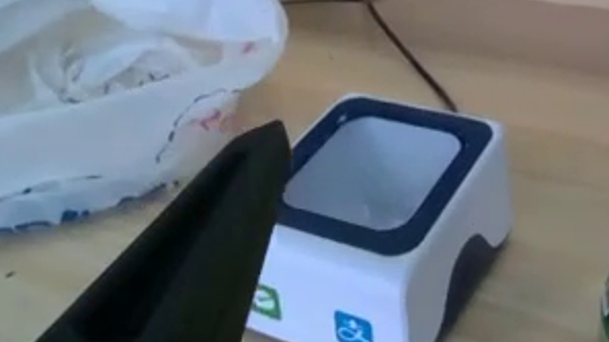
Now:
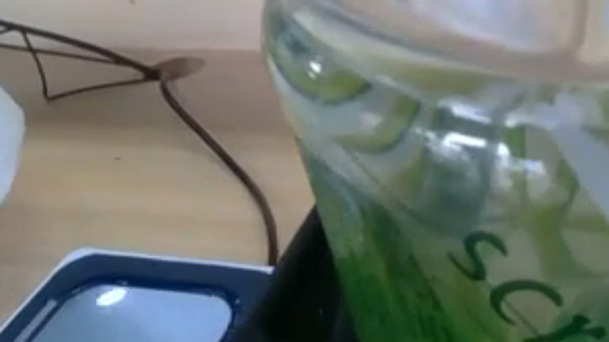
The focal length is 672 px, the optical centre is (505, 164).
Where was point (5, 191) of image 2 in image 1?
[278, 55]
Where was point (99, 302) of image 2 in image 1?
[367, 127]
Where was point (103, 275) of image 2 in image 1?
[366, 112]
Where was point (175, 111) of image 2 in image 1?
[371, 26]
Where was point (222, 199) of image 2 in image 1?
[414, 94]
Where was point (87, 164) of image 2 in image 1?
[306, 57]
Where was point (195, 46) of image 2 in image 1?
out of view
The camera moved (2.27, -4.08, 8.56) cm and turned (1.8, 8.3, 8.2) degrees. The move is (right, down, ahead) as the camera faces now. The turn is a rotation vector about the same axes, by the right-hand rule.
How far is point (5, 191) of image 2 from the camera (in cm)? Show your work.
Match in image 1: (278, 55)
Lens distortion: too large to triangulate
Depth by eye: about 29.6 cm
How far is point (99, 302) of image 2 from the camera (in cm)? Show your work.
Match in image 1: (367, 127)
Lens distortion: small
Corrected for the turn = (367, 127) rotated by (-1.8, -8.3, -8.2) degrees = (260, 175)
Shift in x = 260 - 99 = 161 px
Pixels from centre = 260 - 505 = -245 px
Depth = (focal length * move right - pixels from centre * move ahead) / shift = (672 * 2.27 - (-245) * 8.56) / 161 = (1525.44 - (-2097.2)) / 161 = 3622.64 / 161 = 22.5 cm
